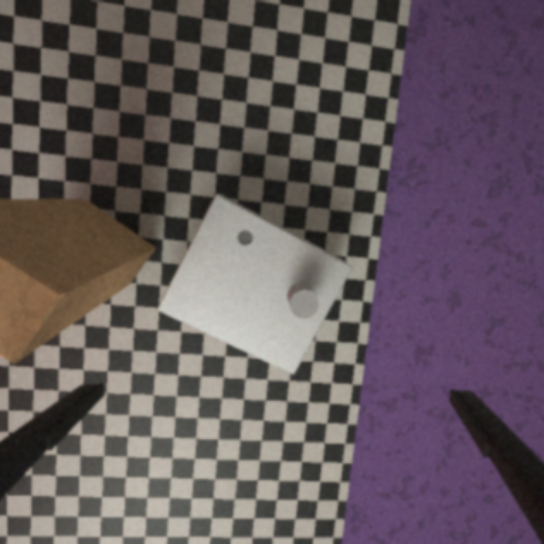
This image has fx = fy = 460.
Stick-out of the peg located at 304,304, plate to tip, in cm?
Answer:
1.6 cm
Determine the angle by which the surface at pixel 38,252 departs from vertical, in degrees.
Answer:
0°
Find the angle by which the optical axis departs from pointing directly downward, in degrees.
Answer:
9°
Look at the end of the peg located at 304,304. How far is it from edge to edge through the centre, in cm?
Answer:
1.2 cm
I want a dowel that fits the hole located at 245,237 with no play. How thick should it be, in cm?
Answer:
0.6 cm
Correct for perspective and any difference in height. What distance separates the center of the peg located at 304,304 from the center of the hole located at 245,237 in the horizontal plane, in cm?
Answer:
3.4 cm
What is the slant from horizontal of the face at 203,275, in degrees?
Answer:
0°
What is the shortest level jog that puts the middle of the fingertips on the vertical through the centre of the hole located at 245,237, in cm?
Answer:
4.5 cm
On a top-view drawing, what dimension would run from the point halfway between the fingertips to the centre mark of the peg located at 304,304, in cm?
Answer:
2.3 cm
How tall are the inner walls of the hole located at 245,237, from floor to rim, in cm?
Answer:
0.5 cm
